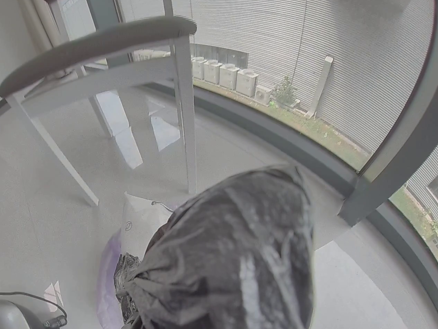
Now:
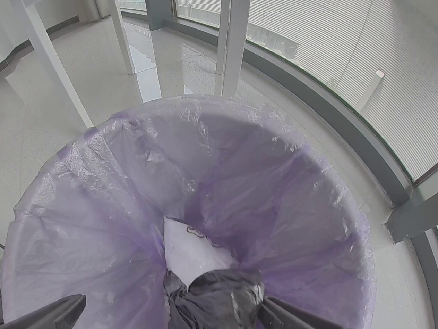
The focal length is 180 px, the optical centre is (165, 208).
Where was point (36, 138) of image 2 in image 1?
[43, 206]
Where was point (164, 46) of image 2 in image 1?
[132, 104]
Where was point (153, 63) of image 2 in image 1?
[126, 123]
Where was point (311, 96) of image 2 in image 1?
[257, 128]
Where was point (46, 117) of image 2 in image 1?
[46, 186]
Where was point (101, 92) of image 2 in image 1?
[89, 158]
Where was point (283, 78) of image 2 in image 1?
[233, 116]
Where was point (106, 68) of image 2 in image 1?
[87, 132]
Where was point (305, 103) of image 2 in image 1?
[254, 134]
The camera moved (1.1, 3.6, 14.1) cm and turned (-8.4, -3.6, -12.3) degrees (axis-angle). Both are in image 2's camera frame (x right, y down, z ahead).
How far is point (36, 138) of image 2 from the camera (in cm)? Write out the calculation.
Same point in image 1: (43, 206)
Lens distortion: too large to triangulate
Depth by eye ~ 49.7 cm
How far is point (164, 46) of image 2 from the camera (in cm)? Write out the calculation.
Same point in image 1: (132, 104)
Lens distortion: too large to triangulate
Depth by eye ~ 66.9 cm
